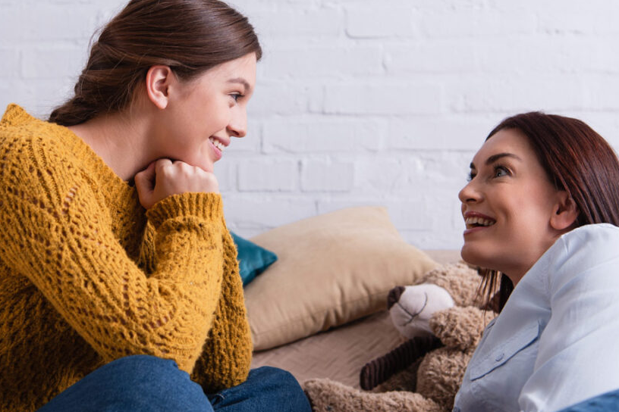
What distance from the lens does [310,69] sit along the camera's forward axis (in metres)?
1.85

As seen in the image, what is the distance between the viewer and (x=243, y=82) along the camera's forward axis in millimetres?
1057

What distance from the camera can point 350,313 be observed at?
4.93 feet

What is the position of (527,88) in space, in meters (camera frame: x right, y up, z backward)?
(0.63, 0.34, -1.81)

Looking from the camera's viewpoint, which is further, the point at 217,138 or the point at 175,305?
the point at 217,138

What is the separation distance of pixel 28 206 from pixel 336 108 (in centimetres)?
118

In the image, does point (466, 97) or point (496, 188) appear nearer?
point (496, 188)

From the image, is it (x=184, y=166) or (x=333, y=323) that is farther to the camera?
(x=333, y=323)

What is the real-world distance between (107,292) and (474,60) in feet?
4.49

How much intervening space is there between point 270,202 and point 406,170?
0.41 m

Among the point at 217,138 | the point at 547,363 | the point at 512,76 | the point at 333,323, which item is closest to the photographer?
the point at 547,363

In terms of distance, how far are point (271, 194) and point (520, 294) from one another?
3.58 feet

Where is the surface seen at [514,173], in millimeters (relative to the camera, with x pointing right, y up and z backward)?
(336, 54, -1036)

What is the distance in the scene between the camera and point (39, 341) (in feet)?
2.97

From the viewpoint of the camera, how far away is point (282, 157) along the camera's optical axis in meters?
1.88

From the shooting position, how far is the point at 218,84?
3.37 ft

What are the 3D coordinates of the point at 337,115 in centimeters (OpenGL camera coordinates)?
(8, 27, -186)

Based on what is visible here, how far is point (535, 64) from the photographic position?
5.92 ft

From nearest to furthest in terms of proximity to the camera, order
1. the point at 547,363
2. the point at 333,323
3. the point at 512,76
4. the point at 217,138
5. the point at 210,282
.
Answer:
1. the point at 547,363
2. the point at 210,282
3. the point at 217,138
4. the point at 333,323
5. the point at 512,76

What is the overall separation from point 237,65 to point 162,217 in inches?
11.2

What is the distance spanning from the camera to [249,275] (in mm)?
1562

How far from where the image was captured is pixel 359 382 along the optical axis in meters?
1.31

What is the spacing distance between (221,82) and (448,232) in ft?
3.46
